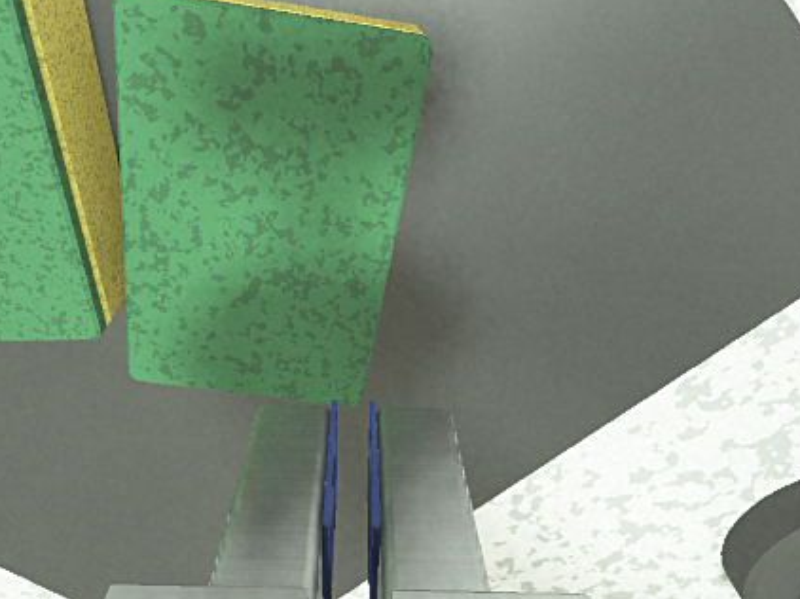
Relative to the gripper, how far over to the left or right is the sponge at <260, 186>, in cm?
2.5 to the left
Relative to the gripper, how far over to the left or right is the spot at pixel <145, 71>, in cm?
5.1 to the left
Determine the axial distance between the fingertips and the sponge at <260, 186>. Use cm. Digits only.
6.0
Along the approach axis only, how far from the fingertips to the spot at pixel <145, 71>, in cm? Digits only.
5.7
